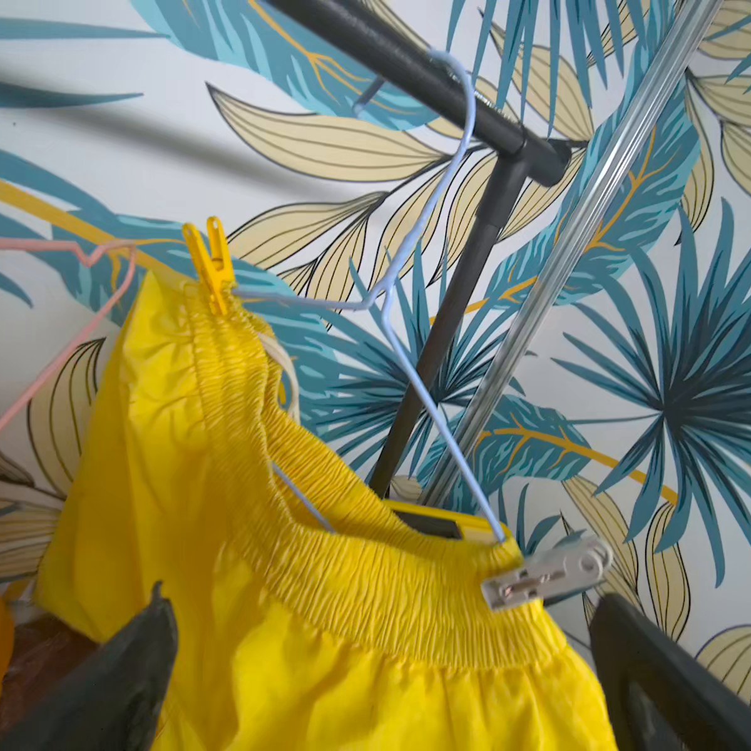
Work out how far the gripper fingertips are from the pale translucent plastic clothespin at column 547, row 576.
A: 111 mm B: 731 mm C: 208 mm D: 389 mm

A

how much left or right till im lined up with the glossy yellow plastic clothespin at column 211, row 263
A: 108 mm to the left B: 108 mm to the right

A

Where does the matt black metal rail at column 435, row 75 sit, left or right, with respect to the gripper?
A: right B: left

A

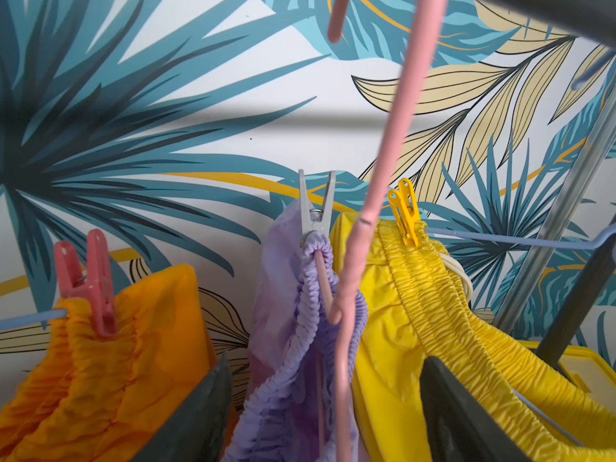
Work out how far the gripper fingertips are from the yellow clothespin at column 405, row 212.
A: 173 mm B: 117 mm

A

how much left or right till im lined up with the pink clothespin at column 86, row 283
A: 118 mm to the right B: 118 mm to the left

B

